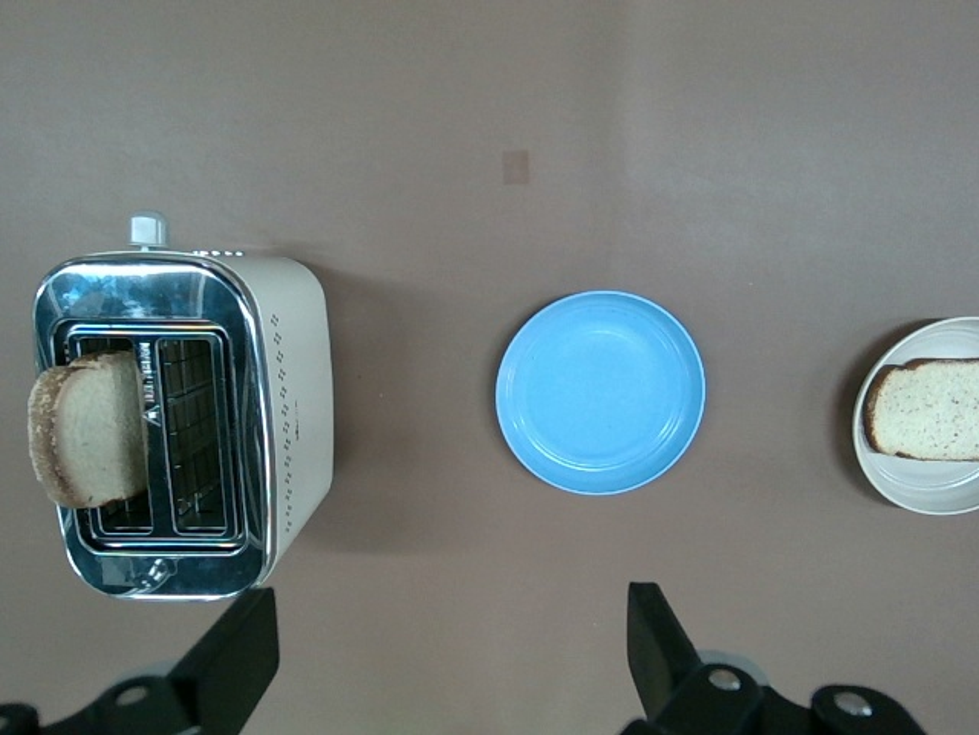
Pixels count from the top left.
Of the toaster near (222, 328) and the blue plate near (600, 382), the more remote from the camera is the blue plate.
The true width of the blue plate near (600, 382) is 8 in.
